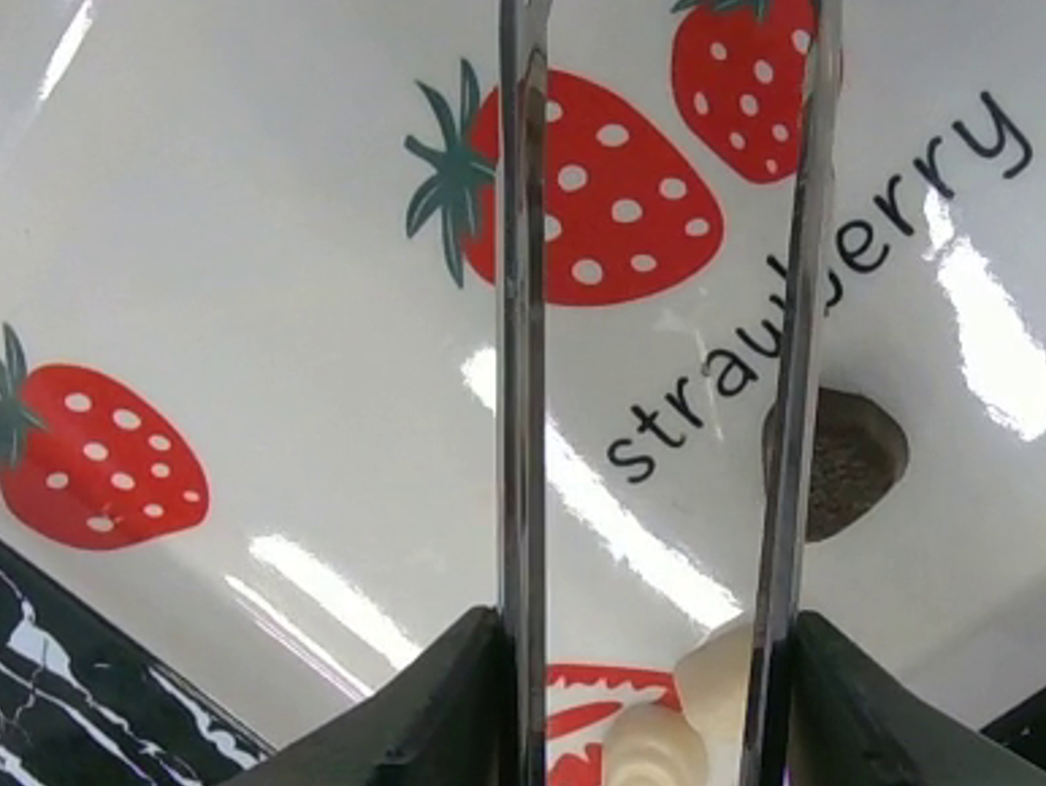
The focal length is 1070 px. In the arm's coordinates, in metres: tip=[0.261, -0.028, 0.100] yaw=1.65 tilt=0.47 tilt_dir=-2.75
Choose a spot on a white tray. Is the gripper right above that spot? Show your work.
White tray: at (147, 169)
Going straight down, the gripper lands at: (712, 412)
Offset right in the image ≈ -0.118 m
Offset up in the image ≈ 0.051 m
Image right, in the arm's axes = (cos(yaw), sin(yaw)) = (cos(1.65), sin(1.65)) = (-0.079, 0.997)
Image up, in the arm's axes = (-sin(yaw), cos(yaw)) = (-0.997, -0.079)
Move = offset right × image right + offset up × image up = -0.118 × (-0.079, 0.997) + 0.051 × (-0.997, -0.079) = (-0.042, -0.122) m
Target = tip + move = (0.261, -0.028) + (-0.042, -0.122) = (0.219, -0.150) m
Distance to move = √((-0.042)² + (-0.122)²) = 0.129 m
Lined up (within 0.02 m)? 0.129 ≥ 0.02, so no
